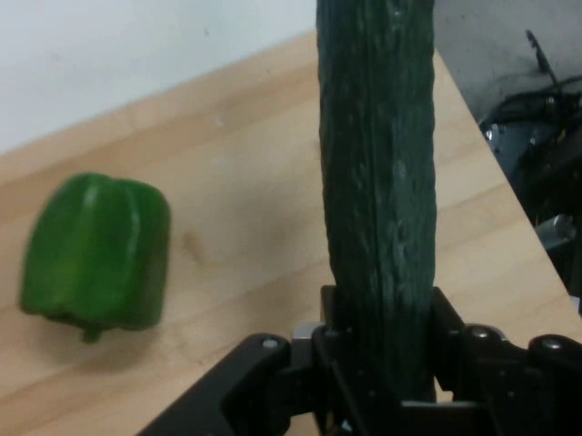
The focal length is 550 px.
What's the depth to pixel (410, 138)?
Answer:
About 0.141 m.
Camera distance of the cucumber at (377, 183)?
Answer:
About 0.142 m.
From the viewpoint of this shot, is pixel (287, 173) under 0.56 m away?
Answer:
Yes.
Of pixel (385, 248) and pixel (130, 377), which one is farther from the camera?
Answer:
Pixel (130, 377).
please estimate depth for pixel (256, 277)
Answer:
About 0.286 m.
